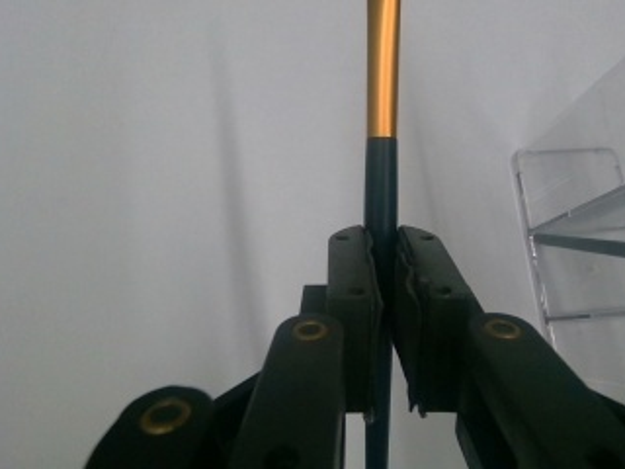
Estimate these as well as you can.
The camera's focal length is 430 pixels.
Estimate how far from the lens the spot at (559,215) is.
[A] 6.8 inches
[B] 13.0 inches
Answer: A
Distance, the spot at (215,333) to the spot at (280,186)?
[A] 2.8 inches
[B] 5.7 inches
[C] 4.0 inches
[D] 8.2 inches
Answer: A
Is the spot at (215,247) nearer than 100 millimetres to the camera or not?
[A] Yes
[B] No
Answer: B
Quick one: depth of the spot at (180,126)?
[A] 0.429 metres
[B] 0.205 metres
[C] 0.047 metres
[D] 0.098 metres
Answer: B
